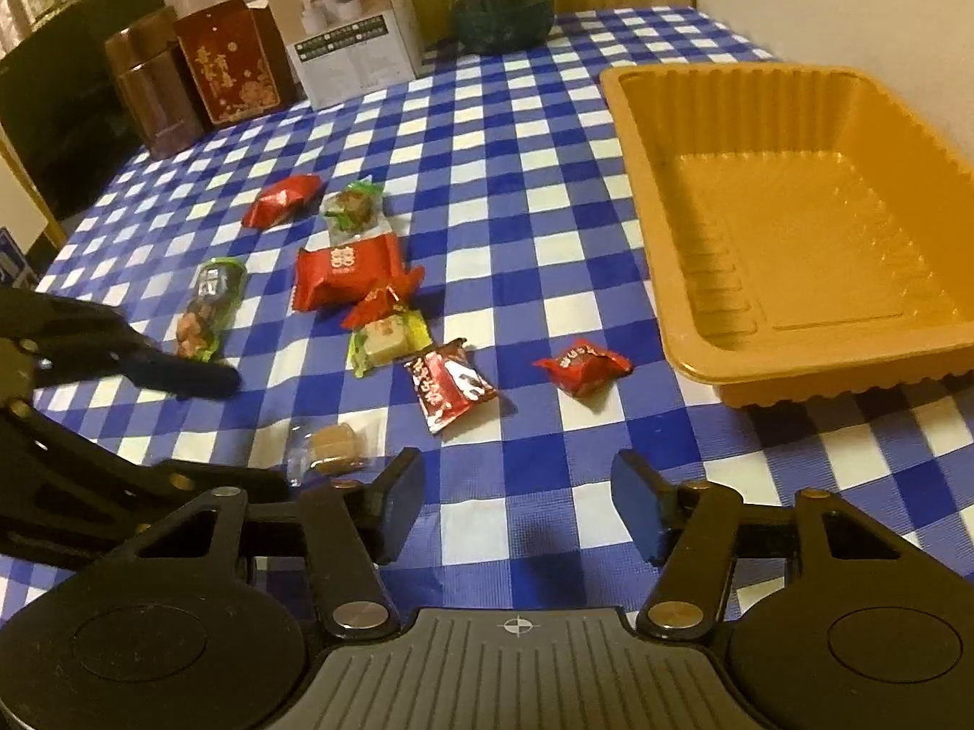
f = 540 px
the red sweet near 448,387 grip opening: 29 millimeters
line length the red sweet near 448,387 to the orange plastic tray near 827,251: 229 millimeters
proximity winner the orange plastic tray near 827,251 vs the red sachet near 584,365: the red sachet
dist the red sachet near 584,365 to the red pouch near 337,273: 158 millimeters
